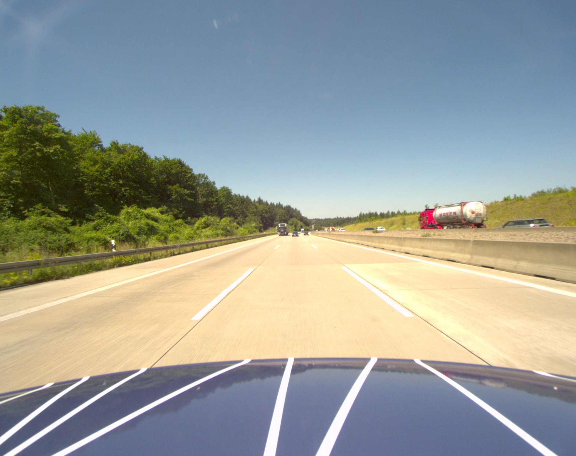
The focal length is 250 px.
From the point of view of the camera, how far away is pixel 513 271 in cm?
771

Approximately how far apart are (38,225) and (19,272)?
8.59 metres

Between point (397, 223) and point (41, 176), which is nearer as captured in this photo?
point (41, 176)

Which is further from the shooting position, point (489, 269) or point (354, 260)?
point (354, 260)

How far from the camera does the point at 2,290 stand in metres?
7.45

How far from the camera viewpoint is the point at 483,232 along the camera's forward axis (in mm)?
13622

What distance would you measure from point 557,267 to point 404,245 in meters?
9.00

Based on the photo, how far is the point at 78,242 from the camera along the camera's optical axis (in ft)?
48.9

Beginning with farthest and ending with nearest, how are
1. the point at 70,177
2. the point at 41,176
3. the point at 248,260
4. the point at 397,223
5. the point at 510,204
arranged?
the point at 397,223, the point at 510,204, the point at 70,177, the point at 41,176, the point at 248,260

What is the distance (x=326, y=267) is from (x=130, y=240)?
54.2ft

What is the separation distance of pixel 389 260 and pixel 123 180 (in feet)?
150

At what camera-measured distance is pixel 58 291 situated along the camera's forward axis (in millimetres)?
7711

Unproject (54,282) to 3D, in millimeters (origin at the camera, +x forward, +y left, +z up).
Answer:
(8920, 8420, -1974)

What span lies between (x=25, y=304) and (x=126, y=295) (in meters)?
2.24

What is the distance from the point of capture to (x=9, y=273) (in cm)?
782

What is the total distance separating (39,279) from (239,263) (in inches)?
302

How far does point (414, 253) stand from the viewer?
13987mm

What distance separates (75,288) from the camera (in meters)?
8.08

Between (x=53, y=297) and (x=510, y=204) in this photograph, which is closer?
(x=53, y=297)

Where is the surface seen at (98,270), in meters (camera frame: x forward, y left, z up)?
(10.92, 8.36, -1.88)

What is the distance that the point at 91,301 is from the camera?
252 inches

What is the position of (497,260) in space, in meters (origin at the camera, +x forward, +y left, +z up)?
(8.47, -7.38, -1.15)

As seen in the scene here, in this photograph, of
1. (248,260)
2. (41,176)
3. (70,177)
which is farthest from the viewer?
(70,177)
